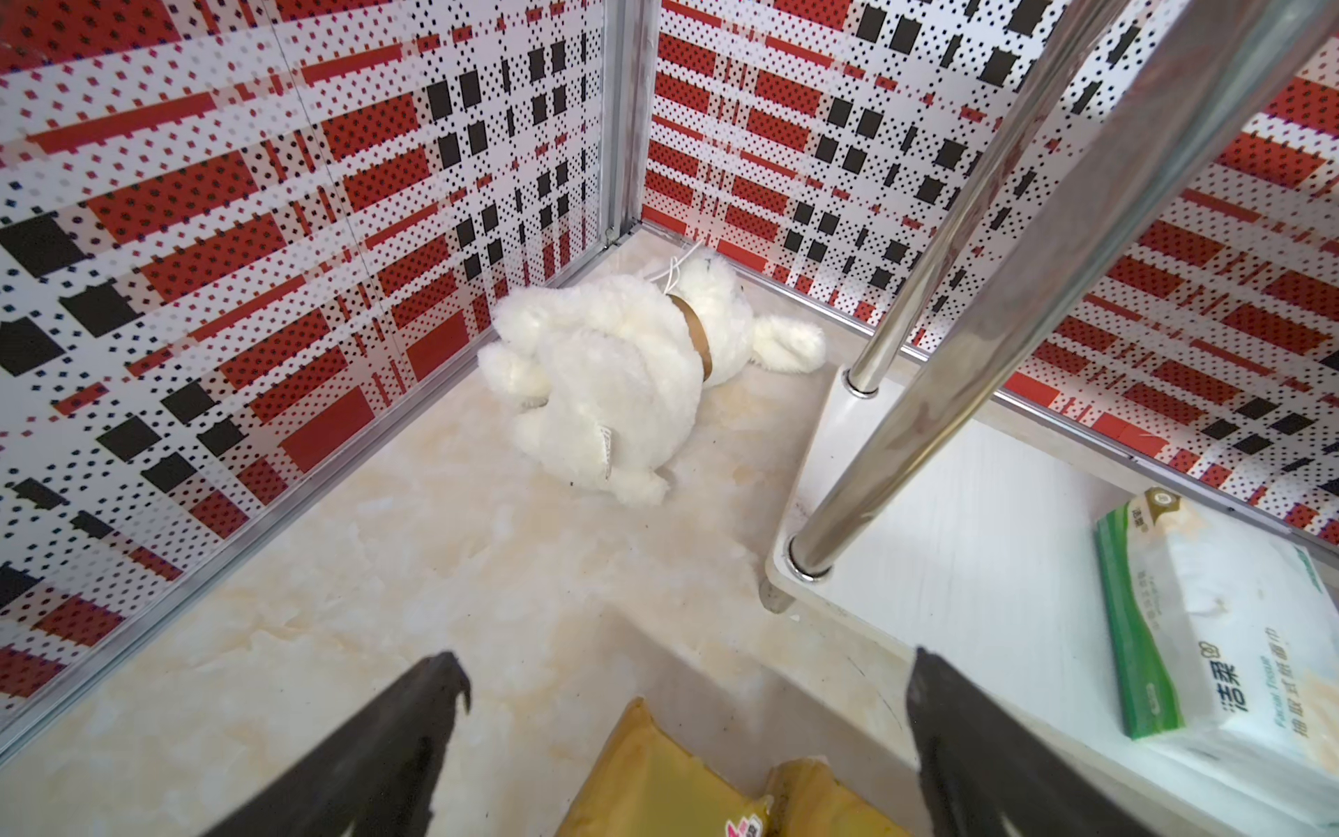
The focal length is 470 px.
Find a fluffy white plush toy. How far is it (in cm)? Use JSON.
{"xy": [607, 356], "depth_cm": 29.3}
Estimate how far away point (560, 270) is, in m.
0.580
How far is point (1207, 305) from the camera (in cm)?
42.7
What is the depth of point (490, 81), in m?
0.376
